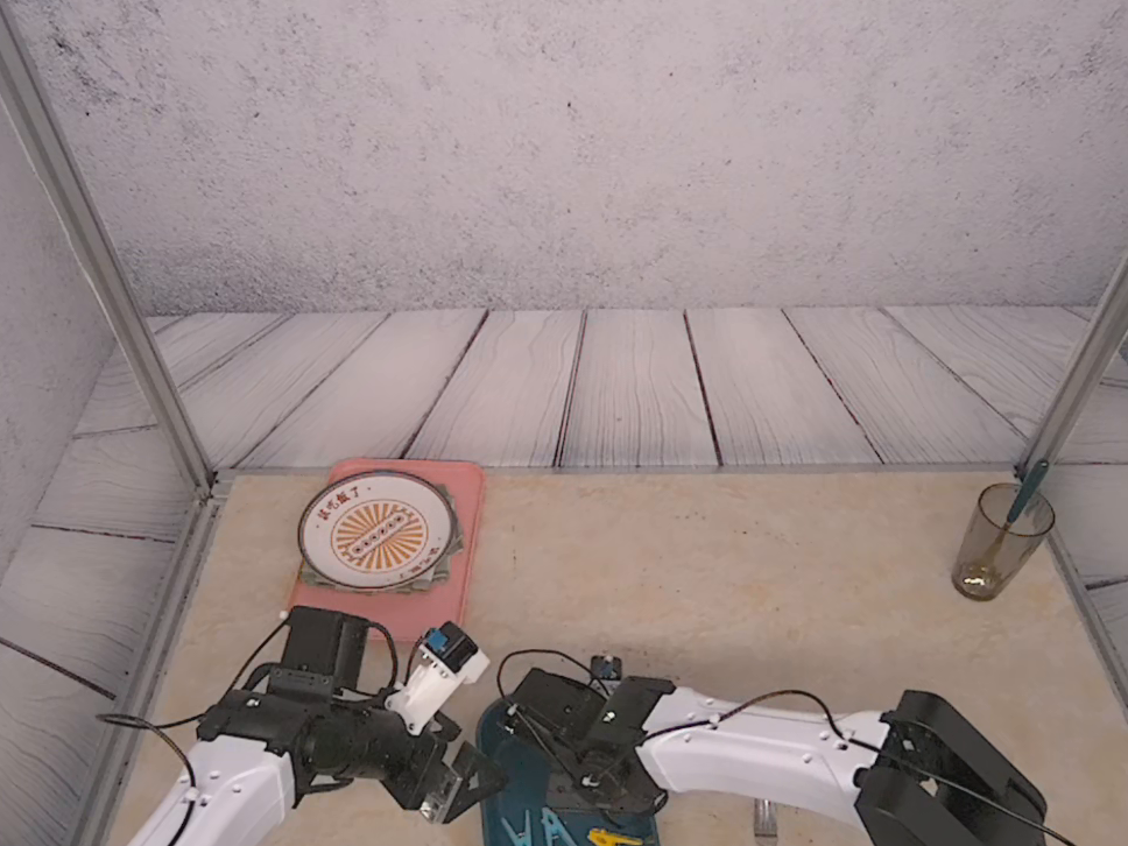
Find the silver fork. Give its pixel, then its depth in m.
(767, 831), 0.905 m
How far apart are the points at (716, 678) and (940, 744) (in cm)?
50.9
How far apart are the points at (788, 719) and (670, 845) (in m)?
0.376
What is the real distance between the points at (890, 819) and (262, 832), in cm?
38.8
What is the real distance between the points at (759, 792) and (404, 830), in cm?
46.0
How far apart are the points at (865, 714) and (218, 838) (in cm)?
39.6
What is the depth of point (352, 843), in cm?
90.4
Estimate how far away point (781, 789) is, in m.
0.566
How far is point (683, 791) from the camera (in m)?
0.632
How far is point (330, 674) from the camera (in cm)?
66.7
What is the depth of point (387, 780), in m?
0.723
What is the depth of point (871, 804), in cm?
49.8
